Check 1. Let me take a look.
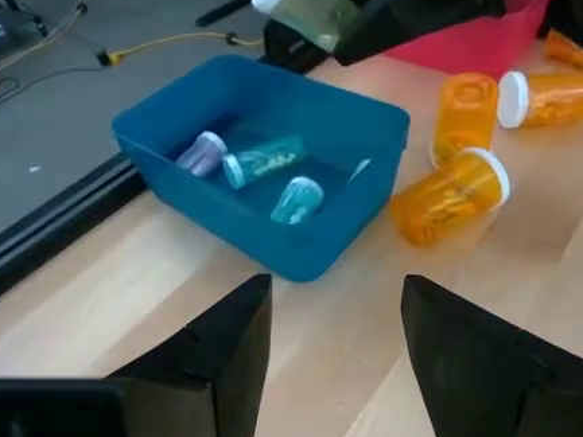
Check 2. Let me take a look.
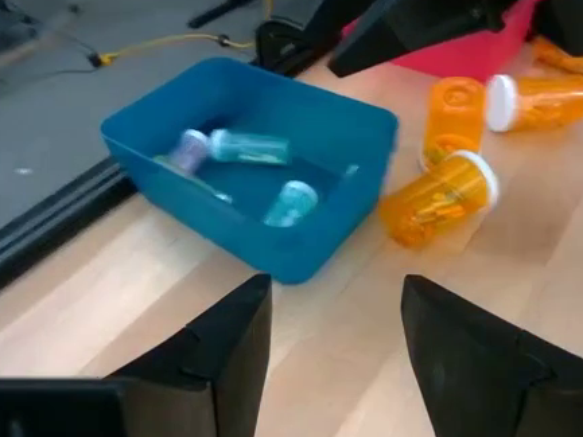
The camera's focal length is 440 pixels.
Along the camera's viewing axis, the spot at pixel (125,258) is 31.7 cm out.
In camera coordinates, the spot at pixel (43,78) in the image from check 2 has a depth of 250.7 cm.
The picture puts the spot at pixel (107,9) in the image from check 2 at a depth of 319.1 cm.
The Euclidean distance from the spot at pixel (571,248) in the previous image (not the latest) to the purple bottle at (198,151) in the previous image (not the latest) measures 28.0 cm.
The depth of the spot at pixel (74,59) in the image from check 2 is 264.6 cm.
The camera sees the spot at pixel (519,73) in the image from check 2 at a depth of 43.9 cm.
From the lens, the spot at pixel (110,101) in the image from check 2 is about 224.8 cm away.
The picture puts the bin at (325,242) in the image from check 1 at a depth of 26.2 cm.
